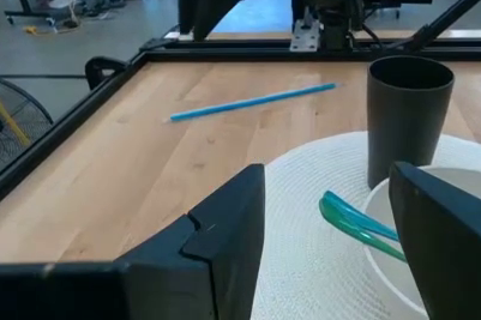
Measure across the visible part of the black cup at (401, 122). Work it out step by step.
Actual size ~ 6.6 cm
Opposite edges: (367, 122), (443, 122)
Size in pixels = 443 - 367 = 76 px
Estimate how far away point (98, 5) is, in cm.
436.8
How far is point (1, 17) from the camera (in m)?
4.279
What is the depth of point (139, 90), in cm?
64.0
